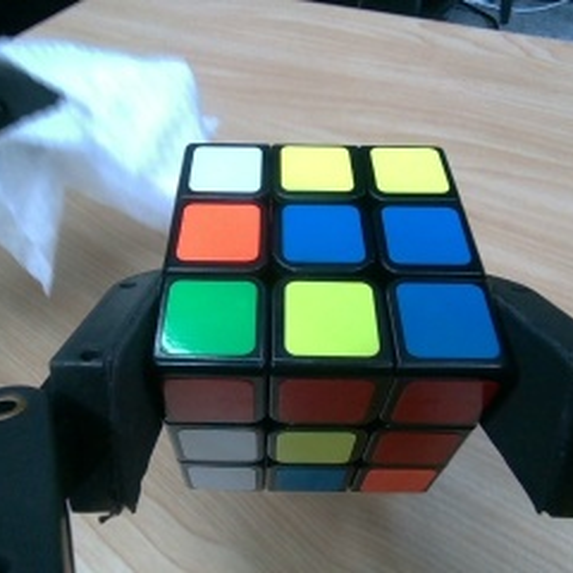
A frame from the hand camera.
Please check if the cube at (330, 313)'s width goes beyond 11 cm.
No.

